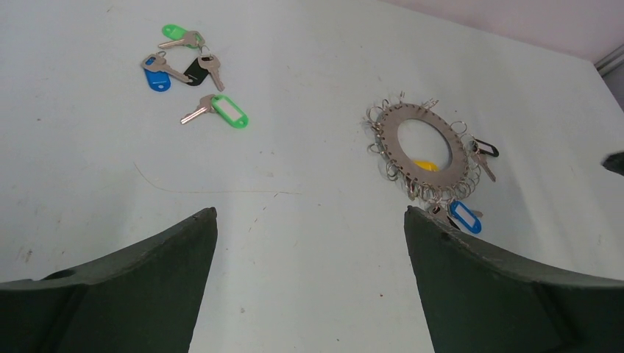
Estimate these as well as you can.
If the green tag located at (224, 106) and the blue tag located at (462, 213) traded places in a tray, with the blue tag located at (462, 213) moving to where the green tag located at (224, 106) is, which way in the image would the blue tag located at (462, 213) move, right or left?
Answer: left
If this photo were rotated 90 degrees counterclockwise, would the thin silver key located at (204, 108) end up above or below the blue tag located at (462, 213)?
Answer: below
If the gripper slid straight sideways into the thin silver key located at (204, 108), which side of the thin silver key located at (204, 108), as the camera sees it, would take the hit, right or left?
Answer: right
